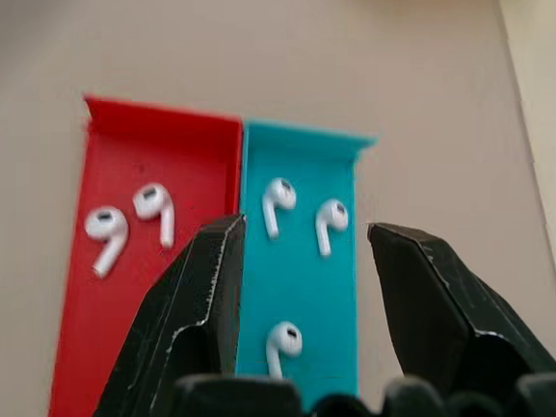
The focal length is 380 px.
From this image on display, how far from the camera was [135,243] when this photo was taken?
0.612 ft

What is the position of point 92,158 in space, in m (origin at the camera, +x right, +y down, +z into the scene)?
(-0.093, -0.025, 0.190)

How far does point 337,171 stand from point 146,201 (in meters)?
0.106

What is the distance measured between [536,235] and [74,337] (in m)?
0.293

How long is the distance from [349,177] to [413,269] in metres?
0.151

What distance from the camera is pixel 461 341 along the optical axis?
62 mm

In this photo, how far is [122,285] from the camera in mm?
182

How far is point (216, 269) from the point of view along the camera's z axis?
2.76 inches

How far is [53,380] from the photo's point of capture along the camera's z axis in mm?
166

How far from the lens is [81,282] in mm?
178

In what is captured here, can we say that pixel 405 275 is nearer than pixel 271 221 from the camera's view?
Yes

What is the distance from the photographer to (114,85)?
0.203 m

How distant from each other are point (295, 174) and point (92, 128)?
10.7cm

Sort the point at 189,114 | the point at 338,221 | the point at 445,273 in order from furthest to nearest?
the point at 338,221
the point at 189,114
the point at 445,273

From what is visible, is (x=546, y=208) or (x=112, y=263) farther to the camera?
(x=546, y=208)

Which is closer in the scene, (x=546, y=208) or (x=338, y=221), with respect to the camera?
(x=338, y=221)

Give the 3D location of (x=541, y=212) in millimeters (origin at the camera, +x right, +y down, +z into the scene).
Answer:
(190, 3, 270)

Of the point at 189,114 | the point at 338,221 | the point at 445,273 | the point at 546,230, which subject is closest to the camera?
the point at 445,273

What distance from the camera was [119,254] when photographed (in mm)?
183

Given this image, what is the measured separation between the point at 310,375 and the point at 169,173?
0.413 ft

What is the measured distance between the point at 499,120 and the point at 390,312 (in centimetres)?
24.8

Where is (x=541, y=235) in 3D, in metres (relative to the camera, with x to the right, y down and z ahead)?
(0.187, 0.019, 0.265)

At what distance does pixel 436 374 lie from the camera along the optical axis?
0.068 metres
